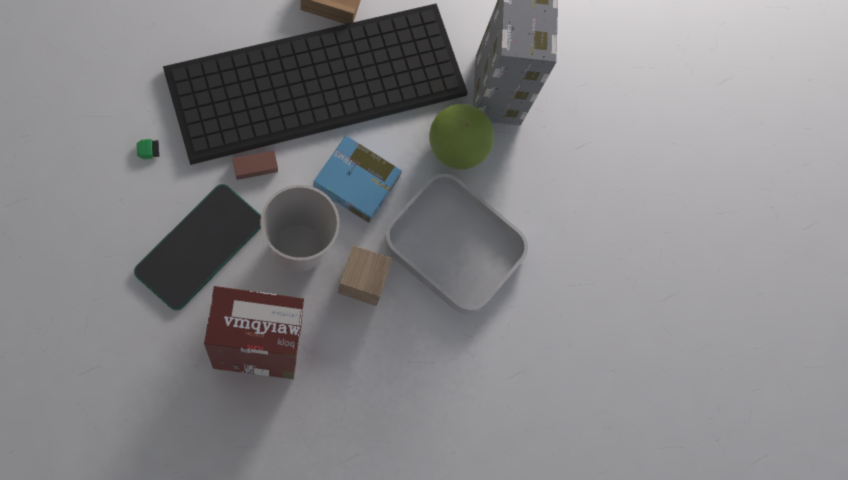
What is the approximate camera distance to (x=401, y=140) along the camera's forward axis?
1366 mm

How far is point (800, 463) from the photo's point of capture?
131.7cm

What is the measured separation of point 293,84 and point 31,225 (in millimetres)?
355

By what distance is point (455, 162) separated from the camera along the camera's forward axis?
131.8 centimetres

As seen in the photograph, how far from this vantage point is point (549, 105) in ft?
4.612

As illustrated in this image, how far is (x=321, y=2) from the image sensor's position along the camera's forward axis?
1.366 m

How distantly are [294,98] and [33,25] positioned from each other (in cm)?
33.5

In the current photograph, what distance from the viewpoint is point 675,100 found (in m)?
1.431

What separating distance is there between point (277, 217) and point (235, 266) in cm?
8.4

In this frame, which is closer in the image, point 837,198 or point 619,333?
point 619,333

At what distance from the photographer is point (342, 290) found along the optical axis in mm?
1282

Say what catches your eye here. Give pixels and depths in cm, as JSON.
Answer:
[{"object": "tray", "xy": [455, 243], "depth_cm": 133.5}, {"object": "cup", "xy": [299, 226], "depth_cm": 131.5}]

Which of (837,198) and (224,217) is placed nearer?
(224,217)

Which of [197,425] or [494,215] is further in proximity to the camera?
[494,215]

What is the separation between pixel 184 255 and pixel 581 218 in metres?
0.490

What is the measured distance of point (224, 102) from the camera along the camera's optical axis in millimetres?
1332

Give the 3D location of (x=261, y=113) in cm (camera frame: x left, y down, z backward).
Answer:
(19.9, -15.5, -133.5)

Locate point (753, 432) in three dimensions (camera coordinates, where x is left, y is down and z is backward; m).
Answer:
(-0.400, 0.233, -1.321)
